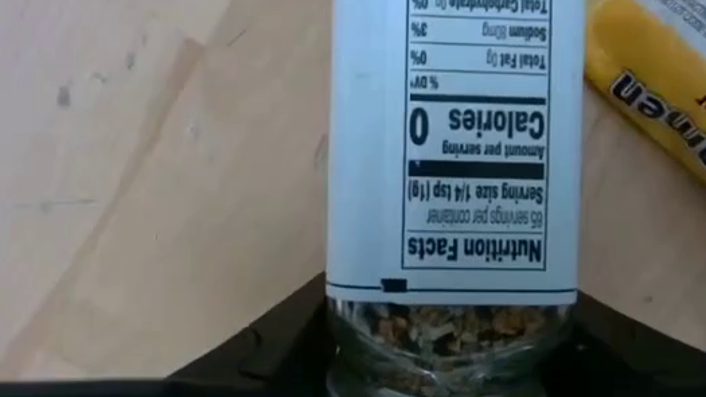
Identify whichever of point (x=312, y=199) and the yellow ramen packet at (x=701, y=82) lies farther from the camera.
Point (x=312, y=199) lies farther out.
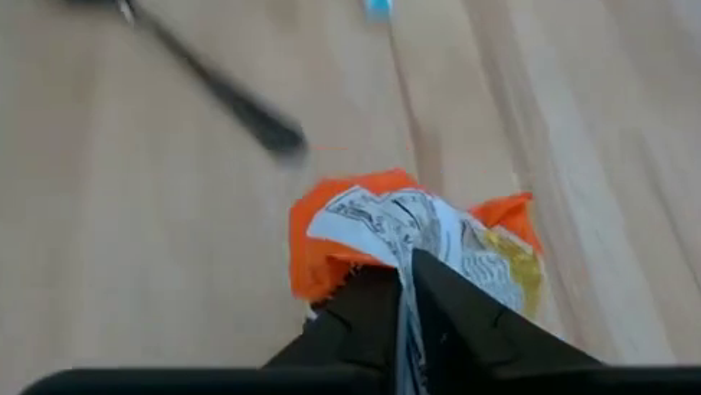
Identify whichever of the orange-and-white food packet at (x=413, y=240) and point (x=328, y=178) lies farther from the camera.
Point (x=328, y=178) lies farther out.
